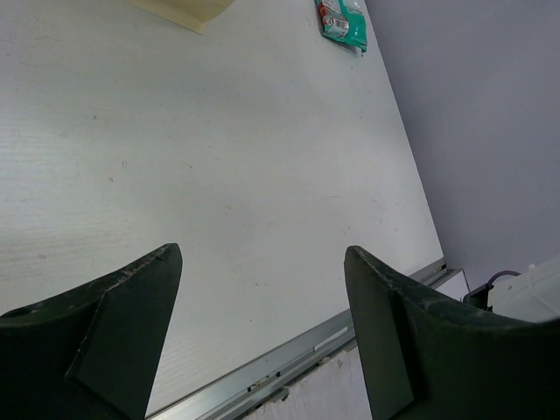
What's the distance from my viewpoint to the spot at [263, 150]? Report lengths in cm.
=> Looks like 42.7 cm.
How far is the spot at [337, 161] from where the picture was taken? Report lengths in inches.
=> 21.2 in.
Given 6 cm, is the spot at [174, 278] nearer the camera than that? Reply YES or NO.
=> NO.
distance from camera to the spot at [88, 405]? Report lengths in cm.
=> The spot at [88, 405] sits about 8.0 cm away.
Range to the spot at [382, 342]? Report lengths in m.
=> The depth is 0.096 m.
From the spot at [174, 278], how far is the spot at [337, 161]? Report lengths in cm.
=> Close to 43.5 cm.
